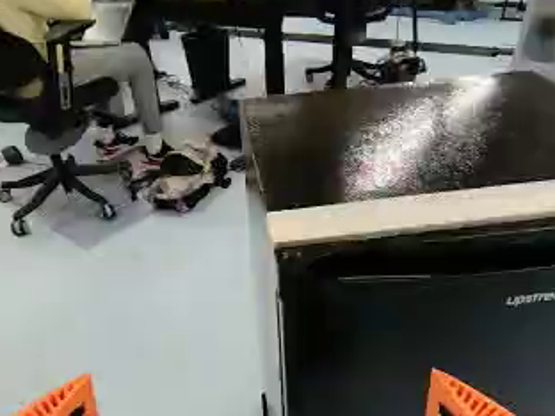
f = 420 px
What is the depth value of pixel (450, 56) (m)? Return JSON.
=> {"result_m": 4.18}
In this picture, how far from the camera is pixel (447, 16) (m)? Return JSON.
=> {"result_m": 5.40}
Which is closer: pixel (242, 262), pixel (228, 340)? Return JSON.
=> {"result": "pixel (228, 340)"}
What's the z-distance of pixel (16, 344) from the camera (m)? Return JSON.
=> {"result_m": 1.30}
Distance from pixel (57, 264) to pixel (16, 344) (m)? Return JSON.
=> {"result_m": 0.44}
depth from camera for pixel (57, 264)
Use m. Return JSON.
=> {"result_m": 1.68}
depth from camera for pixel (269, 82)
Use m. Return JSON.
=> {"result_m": 2.36}
